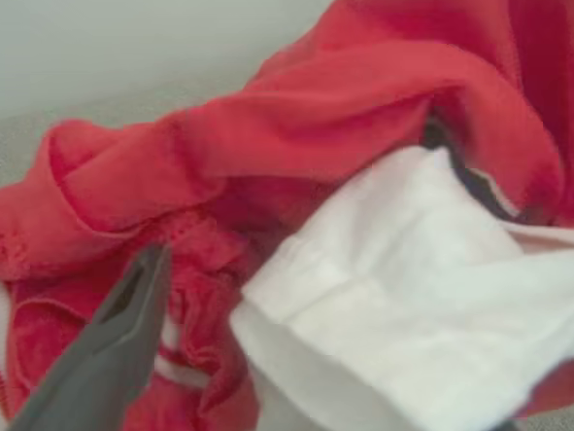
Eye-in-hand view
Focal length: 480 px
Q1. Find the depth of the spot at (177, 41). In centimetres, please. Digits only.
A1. 58.3

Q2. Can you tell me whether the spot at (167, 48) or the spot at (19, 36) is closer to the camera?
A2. spot at (19, 36)

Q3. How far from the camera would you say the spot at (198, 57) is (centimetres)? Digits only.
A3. 61.7

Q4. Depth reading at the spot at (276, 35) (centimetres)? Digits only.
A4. 68.4

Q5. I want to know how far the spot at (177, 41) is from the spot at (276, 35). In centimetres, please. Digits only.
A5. 16.1

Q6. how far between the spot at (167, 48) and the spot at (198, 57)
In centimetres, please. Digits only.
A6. 4.9

